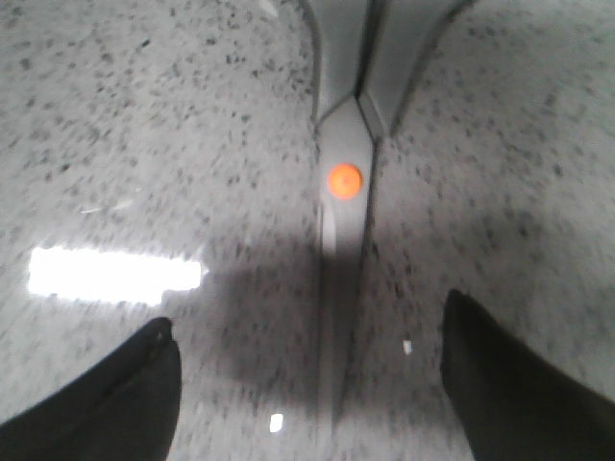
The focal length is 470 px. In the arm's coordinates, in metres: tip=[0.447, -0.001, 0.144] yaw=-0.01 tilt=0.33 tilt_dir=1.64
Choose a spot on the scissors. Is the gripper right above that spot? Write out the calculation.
Scissors: at (370, 43)
Where the gripper would land: (318, 321)
Offset right in the image: about 0.017 m
Offset up in the image: about 0.080 m
Image right, in the arm's axes = (cos(yaw), sin(yaw)) = (cos(-0.01), sin(-0.01)) = (1.000, -0.010)
Image up, in the arm's axes = (-sin(yaw), cos(yaw)) = (0.010, 1.000)
Move = offset right * image right + offset up * image up = 0.017 * (1.000, -0.010) + 0.080 * (0.010, 1.000) = (0.018, 0.080) m
Target = tip + move = (0.447, -0.001) + (0.018, 0.080) = (0.465, 0.079) m
Distance to move = sqrt(0.018^2 + 0.080^2) = 0.082 m
Lined up (within 0.02 m)? 0.082 >= 0.02, so no
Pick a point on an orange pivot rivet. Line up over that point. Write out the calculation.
Orange pivot rivet: at (344, 177)
Where the gripper would land: (318, 321)
Offset right in the image: about 0.010 m
Offset up in the image: about 0.043 m
Image right, in the arm's axes = (cos(yaw), sin(yaw)) = (cos(-0.01), sin(-0.01)) = (1.000, -0.010)
Image up, in the arm's axes = (-sin(yaw), cos(yaw)) = (0.010, 1.000)
Move = offset right * image right + offset up * image up = 0.010 * (1.000, -0.010) + 0.043 * (0.010, 1.000) = (0.010, 0.043) m
Target = tip + move = (0.447, -0.001) + (0.010, 0.043) = (0.457, 0.042) m
Distance to move = sqrt(0.010^2 + 0.043^2) = 0.044 m
Lined up to begin with (within 0.02 m)? 0.044 >= 0.02, so no
